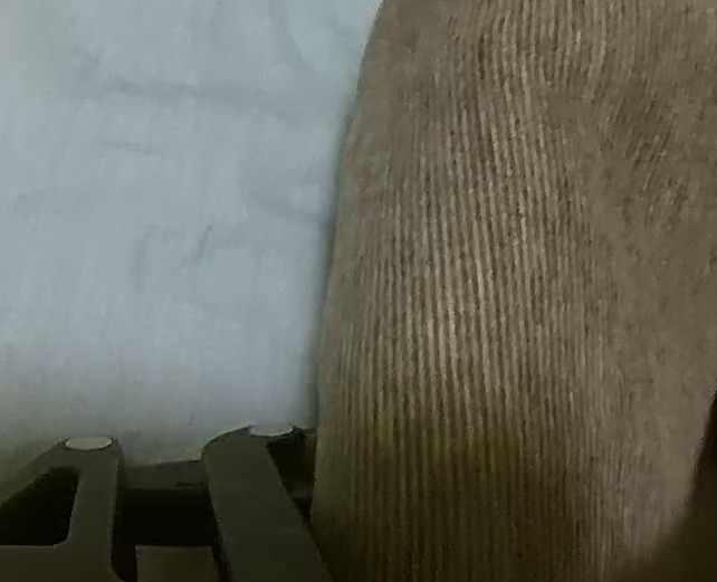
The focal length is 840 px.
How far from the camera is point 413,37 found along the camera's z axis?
147mm

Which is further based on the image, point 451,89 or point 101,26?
point 101,26

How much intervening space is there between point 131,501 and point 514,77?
88mm

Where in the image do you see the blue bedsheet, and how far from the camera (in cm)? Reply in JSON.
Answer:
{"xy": [30, 78], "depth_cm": 16.2}

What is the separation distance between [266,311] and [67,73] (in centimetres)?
6.6

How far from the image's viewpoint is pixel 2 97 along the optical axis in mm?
158

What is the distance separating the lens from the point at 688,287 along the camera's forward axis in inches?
5.16

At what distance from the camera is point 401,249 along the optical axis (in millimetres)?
123

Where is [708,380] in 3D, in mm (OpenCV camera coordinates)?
(57, 16, 129)

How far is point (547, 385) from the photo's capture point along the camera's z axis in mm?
114

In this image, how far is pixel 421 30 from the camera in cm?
14.6

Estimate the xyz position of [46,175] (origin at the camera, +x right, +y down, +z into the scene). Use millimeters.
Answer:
(-61, -20, 154)

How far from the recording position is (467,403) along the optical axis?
111 millimetres

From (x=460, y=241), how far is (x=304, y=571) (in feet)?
0.191

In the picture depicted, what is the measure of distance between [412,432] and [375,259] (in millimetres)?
28

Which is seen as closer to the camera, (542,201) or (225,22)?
(542,201)

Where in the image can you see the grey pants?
(611, 148)

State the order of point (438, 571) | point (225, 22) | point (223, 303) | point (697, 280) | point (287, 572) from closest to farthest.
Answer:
point (287, 572) → point (438, 571) → point (697, 280) → point (223, 303) → point (225, 22)

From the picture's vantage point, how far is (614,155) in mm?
131
